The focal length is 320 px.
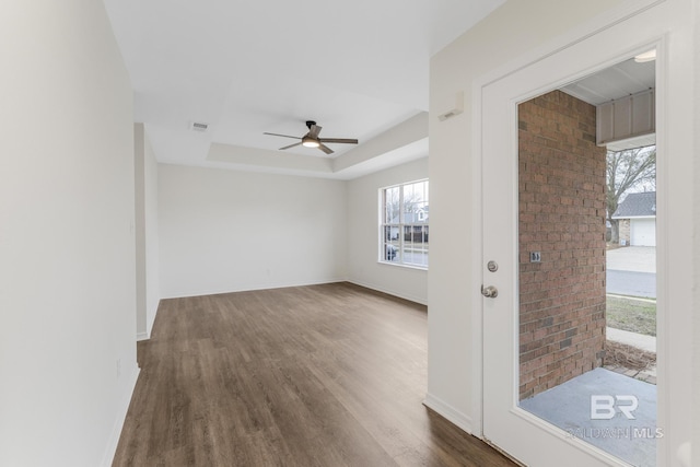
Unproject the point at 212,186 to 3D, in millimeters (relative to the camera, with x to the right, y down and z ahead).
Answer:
(-2674, -916, 6215)

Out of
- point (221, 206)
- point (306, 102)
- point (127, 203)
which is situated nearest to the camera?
point (127, 203)

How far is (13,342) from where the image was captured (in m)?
0.80

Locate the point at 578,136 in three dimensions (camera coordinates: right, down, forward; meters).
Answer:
(1.11, -0.47, 1.55)

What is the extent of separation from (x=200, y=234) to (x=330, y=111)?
12.0ft

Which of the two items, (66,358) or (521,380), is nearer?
(66,358)

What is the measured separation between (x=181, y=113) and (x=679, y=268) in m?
3.93

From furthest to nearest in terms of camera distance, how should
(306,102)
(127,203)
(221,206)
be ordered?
(221,206) → (306,102) → (127,203)

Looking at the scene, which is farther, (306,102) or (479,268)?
(306,102)

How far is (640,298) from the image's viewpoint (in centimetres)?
132

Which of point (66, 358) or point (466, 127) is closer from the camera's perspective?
point (66, 358)

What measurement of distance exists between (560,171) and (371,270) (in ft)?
17.6

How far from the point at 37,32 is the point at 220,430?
2.13 meters

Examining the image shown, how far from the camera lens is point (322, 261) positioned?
24.2 ft

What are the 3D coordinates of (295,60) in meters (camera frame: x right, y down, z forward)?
(-0.41, -1.30, 2.40)

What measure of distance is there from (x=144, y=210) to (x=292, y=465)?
3142mm

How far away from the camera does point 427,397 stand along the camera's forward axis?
2.31 metres

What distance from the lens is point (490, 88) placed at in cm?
188

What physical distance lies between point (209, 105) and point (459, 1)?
7.93 feet

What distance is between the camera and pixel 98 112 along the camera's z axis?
5.44ft

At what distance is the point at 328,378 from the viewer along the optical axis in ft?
8.88

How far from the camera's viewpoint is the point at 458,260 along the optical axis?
209 centimetres

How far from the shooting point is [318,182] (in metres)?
7.31
